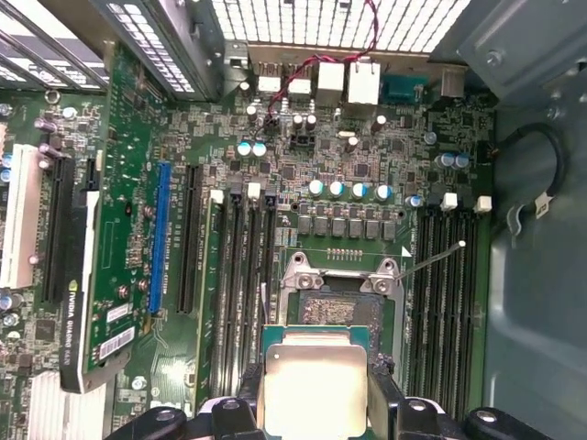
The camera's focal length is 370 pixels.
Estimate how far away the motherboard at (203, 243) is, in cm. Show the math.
Real size ≈ 28.4 cm
Opposite edges: (20, 243), (488, 243)
Size in pixels = 488 − 20 = 468 px
Distance from the camera = focal length × real size / size in pixels = 370 × 28.4 / 468 = 22.5 cm
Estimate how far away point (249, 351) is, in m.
0.22
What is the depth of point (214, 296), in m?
0.21
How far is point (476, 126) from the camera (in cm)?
22.8
